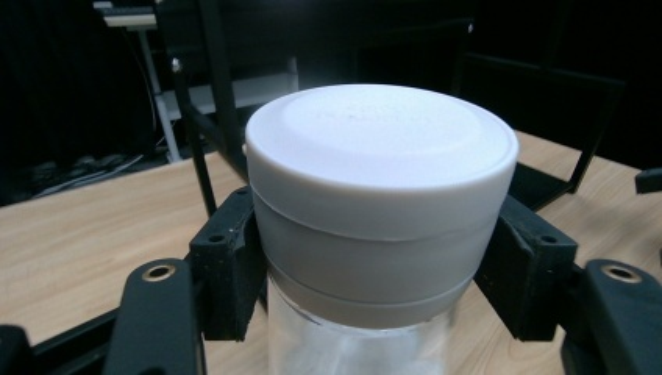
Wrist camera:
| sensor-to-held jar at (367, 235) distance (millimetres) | 59 |
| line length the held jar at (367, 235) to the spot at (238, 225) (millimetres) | 34 |
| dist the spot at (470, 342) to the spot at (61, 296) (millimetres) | 292 |
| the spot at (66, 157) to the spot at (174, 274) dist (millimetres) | 2067 |
